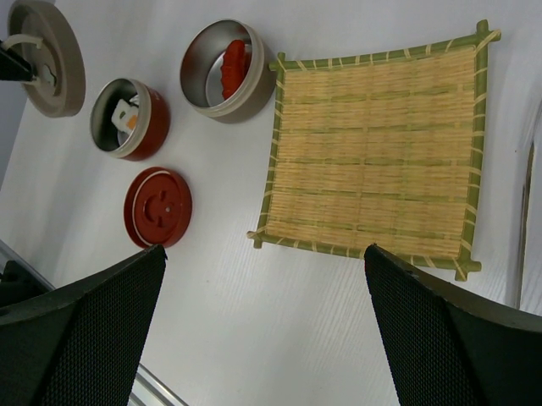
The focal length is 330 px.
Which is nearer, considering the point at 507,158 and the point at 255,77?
the point at 507,158

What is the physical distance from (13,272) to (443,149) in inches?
29.39

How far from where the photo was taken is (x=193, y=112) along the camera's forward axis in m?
0.468

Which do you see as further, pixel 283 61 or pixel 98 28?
pixel 98 28

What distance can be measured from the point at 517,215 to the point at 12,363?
335 millimetres

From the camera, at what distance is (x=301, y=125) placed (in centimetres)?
37.6

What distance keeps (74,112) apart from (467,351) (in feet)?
1.348

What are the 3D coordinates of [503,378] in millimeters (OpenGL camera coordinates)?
(45, -33, -63)

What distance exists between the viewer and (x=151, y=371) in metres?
0.454

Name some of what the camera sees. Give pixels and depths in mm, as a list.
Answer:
- open pot (201, 72): 439 mm

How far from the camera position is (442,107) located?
307 millimetres

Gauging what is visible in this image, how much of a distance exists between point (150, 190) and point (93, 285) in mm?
407

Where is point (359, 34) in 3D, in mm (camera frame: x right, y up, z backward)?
(97, 188, -361)

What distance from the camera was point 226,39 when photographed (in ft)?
1.374

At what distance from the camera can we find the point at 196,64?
0.428 meters

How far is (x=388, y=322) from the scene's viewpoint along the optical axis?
0.123 m

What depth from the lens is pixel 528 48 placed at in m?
0.285

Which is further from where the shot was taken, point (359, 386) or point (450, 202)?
point (359, 386)
